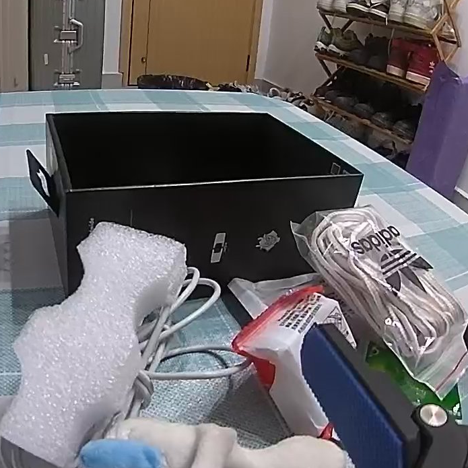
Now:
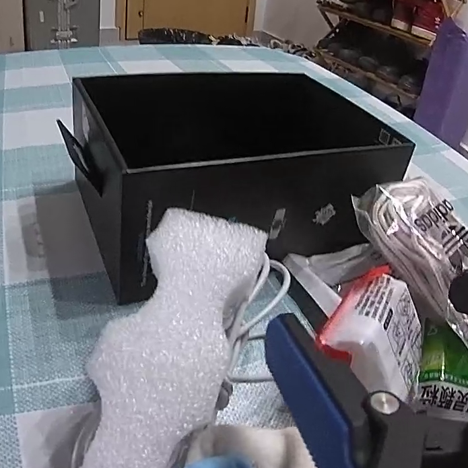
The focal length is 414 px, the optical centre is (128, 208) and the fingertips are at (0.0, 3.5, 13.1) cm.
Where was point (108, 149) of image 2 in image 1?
[61, 173]
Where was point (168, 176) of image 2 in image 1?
[107, 196]
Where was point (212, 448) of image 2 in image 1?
[127, 436]
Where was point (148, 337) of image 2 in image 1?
[66, 324]
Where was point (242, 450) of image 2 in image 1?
[153, 440]
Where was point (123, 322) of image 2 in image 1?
[47, 311]
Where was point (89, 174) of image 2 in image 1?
[49, 198]
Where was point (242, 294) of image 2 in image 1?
[161, 299]
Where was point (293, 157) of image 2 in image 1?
[235, 183]
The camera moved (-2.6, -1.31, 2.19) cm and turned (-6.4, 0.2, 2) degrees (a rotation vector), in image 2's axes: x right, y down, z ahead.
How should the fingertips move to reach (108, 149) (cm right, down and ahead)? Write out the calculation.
Same point in image 1: (61, 173)
Lens distortion: small
With the camera's turn undone = (61, 173) rotated by (6.4, -0.2, -2) degrees = (56, 128)
Parallax in x = 56 - 108 = -52 px
Pixels from centre = 56 - 128 = -72 px
Depth = (focal length * move right - pixels from centre * move ahead) / parallax = (414 * (-2.6) - (-72) * 2.19) / (-52) = (-1076.4 - (-157.68)) / (-52) = -918.72 / (-52) = 17.7 cm
Right of the camera = (x - centre x) * depth / focal length = (108 - 128) * 17.7 / 414 = -0.9 cm
Down from the camera = (y - centre y) * depth / focal length = (149 - 208) * 17.7 / 414 = -2.5 cm
From the fingertips = (right, down, depth) - fingertips = (-0.9, -2.5, 17.7) - (0.0, 3.5, 13.1) = (-0.9, -6.0, 4.6) cm
Between the fingers? no
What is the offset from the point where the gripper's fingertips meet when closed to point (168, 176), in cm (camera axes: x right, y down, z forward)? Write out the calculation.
Same point in image 1: (107, 196)
Lens distortion: small
With the camera's turn undone = (107, 196) rotated by (6.4, -0.2, -2) degrees = (104, 150)
Parallax in x = 104 - 168 = -64 px
Pixels from centre = 104 - 128 = -24 px
Depth = (focal length * move right - pixels from centre * move ahead) / parallax = (414 * (-2.6) - (-24) * 2.19) / (-64) = (-1076.4 - (-52.56)) / (-64) = -1023.84 / (-64) = 16.0 cm
Right of the camera = (x - centre x) * depth / focal length = (168 - 128) * 16.0 / 414 = 1.5 cm
Down from the camera = (y - centre y) * depth / focal length = (176 - 208) * 16.0 / 414 = -1.2 cm
From the fingertips = (right, down, depth) - fingertips = (1.5, -1.2, 16.0) - (0.0, 3.5, 13.1) = (1.5, -4.7, 2.9) cm
Between the fingers? no
